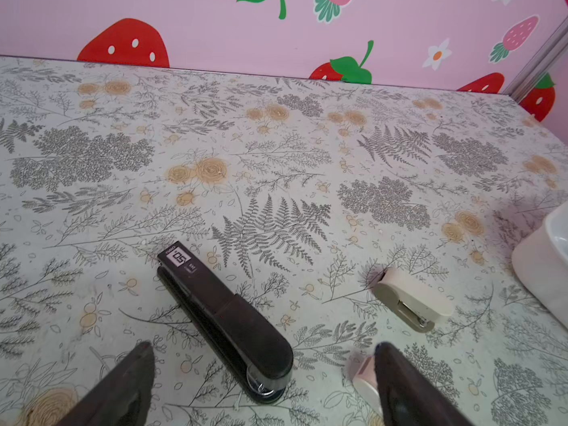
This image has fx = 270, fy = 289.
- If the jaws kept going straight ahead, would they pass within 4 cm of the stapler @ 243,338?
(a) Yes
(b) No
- b
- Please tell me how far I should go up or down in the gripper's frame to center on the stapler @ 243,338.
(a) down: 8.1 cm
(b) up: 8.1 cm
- a
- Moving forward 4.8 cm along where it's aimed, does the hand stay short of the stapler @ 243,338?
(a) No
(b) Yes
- b
